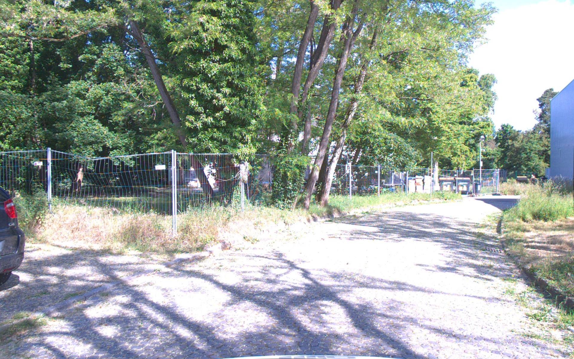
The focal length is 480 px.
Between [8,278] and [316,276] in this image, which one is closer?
[8,278]

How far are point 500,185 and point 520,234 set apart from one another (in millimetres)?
33948

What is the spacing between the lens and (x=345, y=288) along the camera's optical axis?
6.75 meters

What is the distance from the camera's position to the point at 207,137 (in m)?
13.3

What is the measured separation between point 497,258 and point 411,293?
406 cm

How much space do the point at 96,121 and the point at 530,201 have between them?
924 inches

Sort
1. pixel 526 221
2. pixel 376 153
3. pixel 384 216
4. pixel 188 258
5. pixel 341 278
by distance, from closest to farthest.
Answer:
pixel 341 278 → pixel 188 258 → pixel 526 221 → pixel 384 216 → pixel 376 153

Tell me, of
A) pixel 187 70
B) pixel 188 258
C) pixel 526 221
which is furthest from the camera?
pixel 526 221

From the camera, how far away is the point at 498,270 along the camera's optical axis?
332 inches

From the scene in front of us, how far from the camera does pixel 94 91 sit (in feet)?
95.9

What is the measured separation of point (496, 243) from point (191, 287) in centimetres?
819

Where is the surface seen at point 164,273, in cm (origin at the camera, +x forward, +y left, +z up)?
(798, 210, -153)

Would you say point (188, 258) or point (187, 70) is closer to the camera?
point (188, 258)

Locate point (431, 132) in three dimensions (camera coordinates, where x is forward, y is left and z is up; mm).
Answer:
(44160, -12818, 3875)

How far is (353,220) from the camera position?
1655 cm

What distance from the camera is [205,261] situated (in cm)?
915

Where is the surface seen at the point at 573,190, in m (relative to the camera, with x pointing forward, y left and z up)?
(18.95, -11.08, -0.53)

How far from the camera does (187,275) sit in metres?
7.56

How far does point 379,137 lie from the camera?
26.8m

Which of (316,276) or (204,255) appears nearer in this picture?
(316,276)

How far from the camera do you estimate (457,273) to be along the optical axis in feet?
26.2

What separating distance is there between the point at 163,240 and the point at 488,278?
664 centimetres

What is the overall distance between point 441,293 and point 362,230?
701 centimetres
